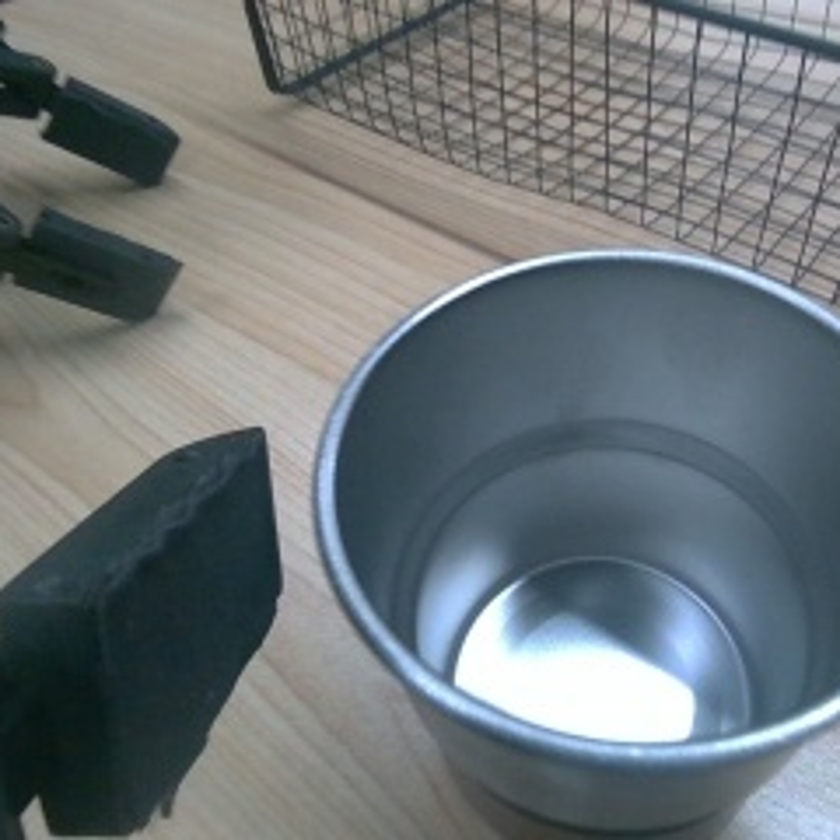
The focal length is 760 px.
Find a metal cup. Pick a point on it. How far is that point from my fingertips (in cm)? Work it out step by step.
Where the fingertips would meet: at (594, 463), depth ≈ 11.2 cm
Metal cup: at (631, 488), depth ≈ 15.3 cm
Forward = object depth - fingertip depth = 15.3 - 11.2 = 4.1 cm
Right of the fingertips ≈ 1.1 cm
Down from the fingertips ≈ 0.7 cm
Total distance = √(forward² + right² + down²) = √(4.1² + 1.1² + 0.7²) = 4.3 cm
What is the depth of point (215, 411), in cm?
21.3
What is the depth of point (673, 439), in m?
0.144
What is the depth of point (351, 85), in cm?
33.7
